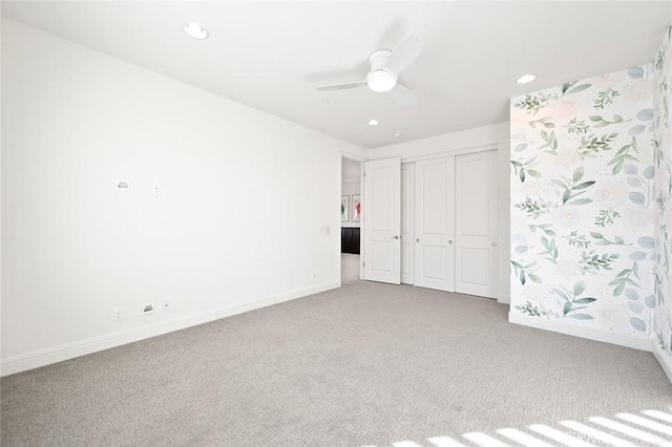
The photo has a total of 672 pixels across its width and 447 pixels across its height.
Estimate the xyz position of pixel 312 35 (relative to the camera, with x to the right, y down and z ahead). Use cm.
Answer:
(-19, -148, 226)

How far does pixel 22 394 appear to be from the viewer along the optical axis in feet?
6.22

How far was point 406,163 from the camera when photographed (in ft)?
17.7

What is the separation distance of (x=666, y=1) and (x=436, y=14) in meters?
1.49

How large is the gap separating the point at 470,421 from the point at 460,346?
108 centimetres

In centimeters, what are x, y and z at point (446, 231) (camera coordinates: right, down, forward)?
(188, 13, 489)

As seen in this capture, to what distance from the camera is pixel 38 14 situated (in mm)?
2082

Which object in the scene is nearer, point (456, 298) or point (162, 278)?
point (162, 278)

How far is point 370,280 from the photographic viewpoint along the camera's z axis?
5.64m

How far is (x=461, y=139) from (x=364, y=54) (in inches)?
110

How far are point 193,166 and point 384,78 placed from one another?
7.31ft

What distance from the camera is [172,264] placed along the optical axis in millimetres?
3037

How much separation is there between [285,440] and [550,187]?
11.2ft

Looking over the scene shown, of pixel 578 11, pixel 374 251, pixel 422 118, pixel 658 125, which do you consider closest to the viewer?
pixel 578 11

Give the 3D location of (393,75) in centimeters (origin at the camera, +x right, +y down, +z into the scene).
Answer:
(45, -118, 228)

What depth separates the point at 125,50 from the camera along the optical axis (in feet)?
8.24

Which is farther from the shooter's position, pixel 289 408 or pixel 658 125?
pixel 658 125

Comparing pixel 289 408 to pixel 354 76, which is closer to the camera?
pixel 289 408

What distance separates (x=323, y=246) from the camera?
484 cm

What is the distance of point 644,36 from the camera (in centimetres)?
227

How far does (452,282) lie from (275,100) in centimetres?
390

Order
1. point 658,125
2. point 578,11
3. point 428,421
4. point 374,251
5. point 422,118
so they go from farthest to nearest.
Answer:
point 374,251, point 422,118, point 658,125, point 578,11, point 428,421

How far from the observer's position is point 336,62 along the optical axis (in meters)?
2.63
